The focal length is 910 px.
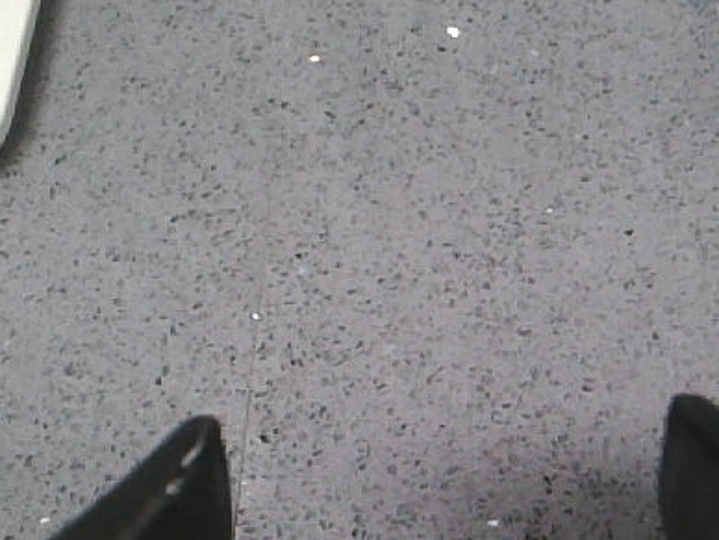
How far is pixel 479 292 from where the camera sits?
0.29m

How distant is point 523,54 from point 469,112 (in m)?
0.03

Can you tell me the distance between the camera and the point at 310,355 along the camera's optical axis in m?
0.28

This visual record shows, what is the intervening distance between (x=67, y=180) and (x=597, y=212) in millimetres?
181

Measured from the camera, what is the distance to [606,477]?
0.26 metres

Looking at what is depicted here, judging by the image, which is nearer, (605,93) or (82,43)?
(605,93)

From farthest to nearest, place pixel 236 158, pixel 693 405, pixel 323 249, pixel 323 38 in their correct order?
pixel 323 38 → pixel 236 158 → pixel 323 249 → pixel 693 405

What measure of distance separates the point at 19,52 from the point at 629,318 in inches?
9.21

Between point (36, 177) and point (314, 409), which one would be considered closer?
point (314, 409)

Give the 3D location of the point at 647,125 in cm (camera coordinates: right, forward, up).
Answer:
(10.0, 30.7, 5.0)

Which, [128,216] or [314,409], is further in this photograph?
[128,216]

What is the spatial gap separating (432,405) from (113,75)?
17.4 cm

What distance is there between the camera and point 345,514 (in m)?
0.26

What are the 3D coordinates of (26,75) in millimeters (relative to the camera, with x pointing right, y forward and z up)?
(-122, 349, 72)

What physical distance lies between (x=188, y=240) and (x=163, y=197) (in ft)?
0.07

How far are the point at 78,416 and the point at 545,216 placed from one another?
15.7 cm

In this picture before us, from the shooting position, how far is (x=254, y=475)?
27.0cm

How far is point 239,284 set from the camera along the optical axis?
11.75 inches

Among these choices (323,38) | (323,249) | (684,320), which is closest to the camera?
(684,320)

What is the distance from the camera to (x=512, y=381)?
27.3 centimetres

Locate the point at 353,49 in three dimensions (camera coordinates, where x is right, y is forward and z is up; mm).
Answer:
(-2, 338, 82)

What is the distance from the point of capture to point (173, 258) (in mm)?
306

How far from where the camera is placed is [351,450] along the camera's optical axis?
270 mm
